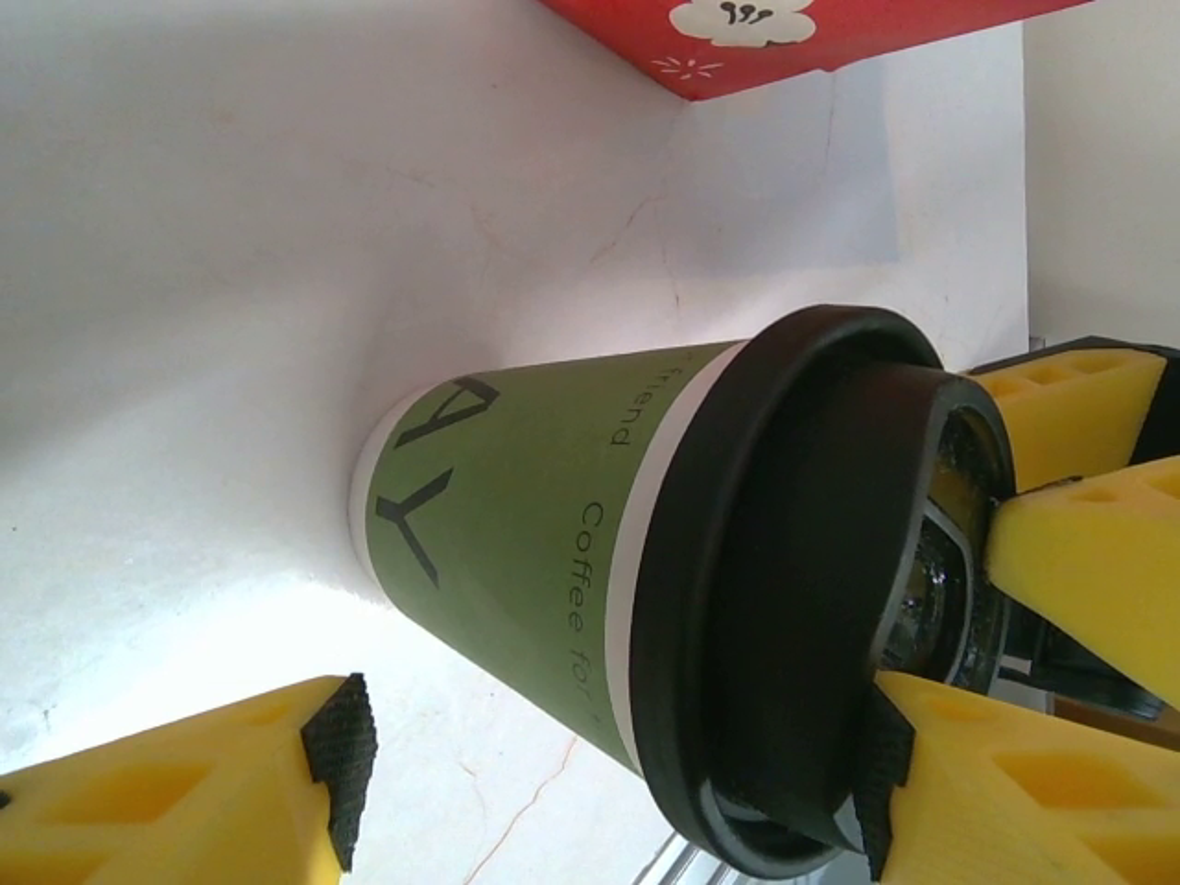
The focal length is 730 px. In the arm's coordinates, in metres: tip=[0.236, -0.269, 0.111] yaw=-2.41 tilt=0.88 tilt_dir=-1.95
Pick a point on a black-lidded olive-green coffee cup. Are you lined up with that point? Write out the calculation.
Black-lidded olive-green coffee cup: at (537, 535)
Where the gripper would land if lowered vertically: (603, 711)
Gap right in the image ≈ 0.005 m (measured in the arm's xy plane; from this camera angle, the point appears left of the landing spot)
Gap up in the image ≈ 0.019 m
Image right, in the arm's axes = (cos(yaw), sin(yaw)) = (cos(-2.41), sin(-2.41)) = (-0.744, -0.668)
Image up, in the arm's axes = (-sin(yaw), cos(yaw)) = (0.668, -0.744)
Move = gap right × image right + gap up × image up = 0.005 × (-0.744, -0.668) + 0.019 × (0.668, -0.744) = (0.009, -0.017) m
Goal = tip + move = (0.236, -0.269) + (0.009, -0.017) = (0.245, -0.286) m
Length of the move = √(0.009² + (-0.017)²) = 0.019 m
Lined up (within 0.02 m)? 0.019 < 0.02, so yes
